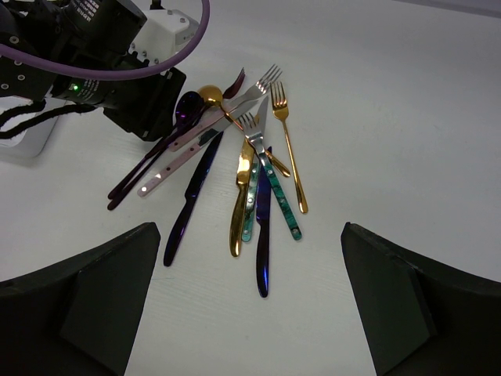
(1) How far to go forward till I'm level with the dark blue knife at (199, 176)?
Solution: Still 226 millimetres.
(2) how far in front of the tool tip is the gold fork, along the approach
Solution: Around 343 millimetres to go.
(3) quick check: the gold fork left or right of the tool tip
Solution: The answer is right.
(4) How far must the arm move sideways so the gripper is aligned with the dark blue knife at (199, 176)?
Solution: About 73 millimetres left, I think.
